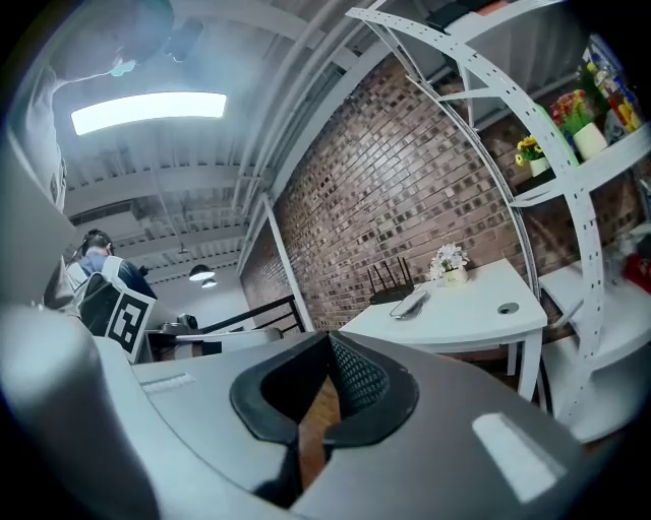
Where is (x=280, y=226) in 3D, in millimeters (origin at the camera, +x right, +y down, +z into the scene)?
(-734, -429, 2262)

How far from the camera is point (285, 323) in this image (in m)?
2.49

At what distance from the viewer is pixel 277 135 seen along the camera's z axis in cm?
134.1

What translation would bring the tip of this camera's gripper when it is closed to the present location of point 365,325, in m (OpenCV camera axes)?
(0.184, 0.282, 0.570)

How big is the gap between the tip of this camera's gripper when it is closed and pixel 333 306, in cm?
165.1

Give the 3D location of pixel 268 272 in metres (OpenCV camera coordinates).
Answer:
(-1.245, 0.369, 3.033)

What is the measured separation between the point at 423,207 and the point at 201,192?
3.03 m

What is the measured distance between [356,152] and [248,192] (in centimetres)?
169.4

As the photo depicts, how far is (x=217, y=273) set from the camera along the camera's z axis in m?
3.80

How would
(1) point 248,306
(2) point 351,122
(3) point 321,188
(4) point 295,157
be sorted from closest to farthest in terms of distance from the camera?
(2) point 351,122, (3) point 321,188, (4) point 295,157, (1) point 248,306

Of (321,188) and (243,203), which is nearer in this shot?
(321,188)

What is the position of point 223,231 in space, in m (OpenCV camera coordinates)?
(-2.492, -0.568, 3.202)

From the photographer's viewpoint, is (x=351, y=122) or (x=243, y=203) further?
(x=243, y=203)

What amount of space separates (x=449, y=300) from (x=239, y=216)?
3.46 m

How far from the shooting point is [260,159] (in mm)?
1552

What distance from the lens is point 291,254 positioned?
214.9cm

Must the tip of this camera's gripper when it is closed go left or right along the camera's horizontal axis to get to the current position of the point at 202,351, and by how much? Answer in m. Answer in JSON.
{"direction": "left", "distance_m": 0.109}

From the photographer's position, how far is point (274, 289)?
2954 millimetres

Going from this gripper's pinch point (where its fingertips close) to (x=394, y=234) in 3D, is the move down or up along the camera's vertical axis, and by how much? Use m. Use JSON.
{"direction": "up", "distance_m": 0.199}

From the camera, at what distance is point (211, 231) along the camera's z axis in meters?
3.02

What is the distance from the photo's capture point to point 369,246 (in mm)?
1182

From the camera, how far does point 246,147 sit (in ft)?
4.33

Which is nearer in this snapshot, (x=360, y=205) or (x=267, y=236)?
(x=360, y=205)

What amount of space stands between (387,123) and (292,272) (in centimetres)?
183.8

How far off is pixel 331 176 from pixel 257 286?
354.7 centimetres

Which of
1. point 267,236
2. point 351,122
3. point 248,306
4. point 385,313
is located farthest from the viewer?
point 248,306

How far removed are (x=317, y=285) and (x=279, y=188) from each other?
4.814 feet
